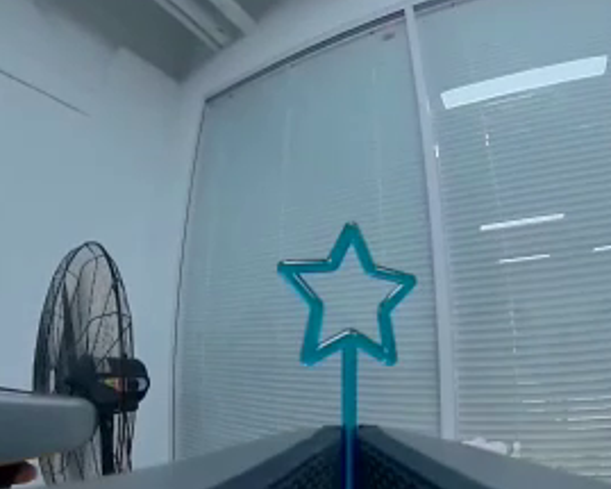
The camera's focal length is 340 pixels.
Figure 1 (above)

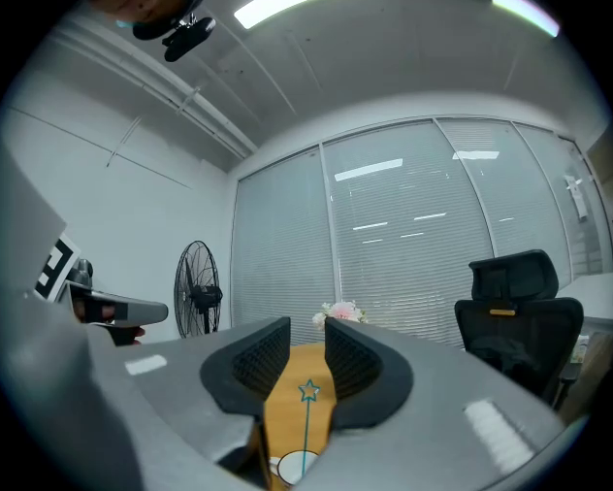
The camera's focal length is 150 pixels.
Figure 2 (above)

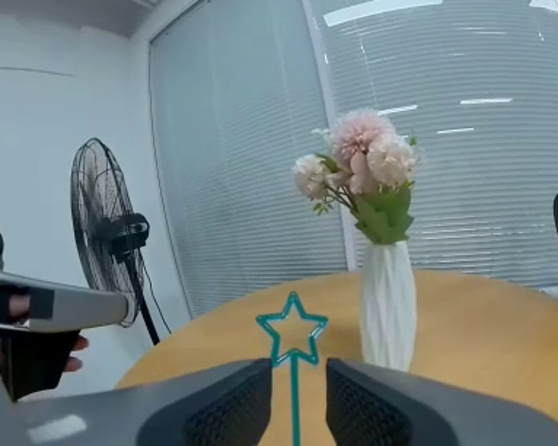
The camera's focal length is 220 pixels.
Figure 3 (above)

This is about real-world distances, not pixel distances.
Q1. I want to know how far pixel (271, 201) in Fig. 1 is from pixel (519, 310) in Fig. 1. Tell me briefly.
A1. 0.9 meters or so.

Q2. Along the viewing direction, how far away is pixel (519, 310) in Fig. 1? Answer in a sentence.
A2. It's about 0.7 meters away.

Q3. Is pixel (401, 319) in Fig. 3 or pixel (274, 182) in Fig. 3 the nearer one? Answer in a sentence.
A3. It's pixel (401, 319) in Fig. 3.

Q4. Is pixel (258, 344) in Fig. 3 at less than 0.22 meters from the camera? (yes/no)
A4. No

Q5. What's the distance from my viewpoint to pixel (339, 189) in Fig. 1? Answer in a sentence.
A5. It's roughly 1.1 meters from the lens.

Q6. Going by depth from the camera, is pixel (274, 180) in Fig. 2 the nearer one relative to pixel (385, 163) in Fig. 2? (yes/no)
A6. No

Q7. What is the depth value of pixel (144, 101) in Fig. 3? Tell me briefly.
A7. 1.3 meters, roughly.

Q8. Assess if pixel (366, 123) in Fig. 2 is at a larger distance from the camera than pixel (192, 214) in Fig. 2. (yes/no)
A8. No

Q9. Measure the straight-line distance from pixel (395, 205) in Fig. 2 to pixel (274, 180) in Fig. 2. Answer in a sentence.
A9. I get 1.2 meters.

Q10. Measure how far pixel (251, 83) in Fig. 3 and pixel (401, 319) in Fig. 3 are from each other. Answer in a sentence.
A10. I get 1.1 meters.

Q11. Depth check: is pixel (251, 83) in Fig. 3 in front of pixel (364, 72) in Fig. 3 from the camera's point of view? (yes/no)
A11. No

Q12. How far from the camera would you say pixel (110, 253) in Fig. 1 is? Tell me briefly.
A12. Somewhere near 1.5 meters.

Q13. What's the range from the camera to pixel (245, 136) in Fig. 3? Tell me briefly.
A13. Around 1.0 meters.

